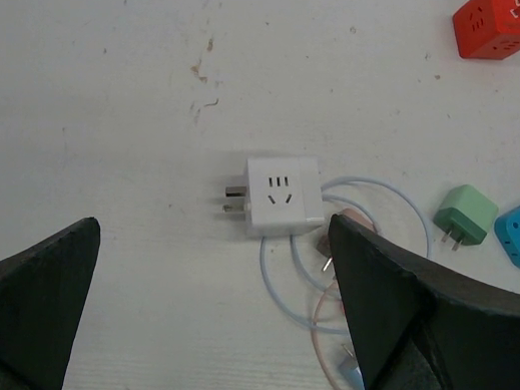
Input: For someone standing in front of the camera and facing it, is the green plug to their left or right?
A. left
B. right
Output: A
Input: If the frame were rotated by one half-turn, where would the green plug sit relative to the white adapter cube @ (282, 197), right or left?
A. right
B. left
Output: B
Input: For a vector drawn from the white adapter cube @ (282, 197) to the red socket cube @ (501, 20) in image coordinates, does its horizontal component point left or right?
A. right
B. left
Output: A
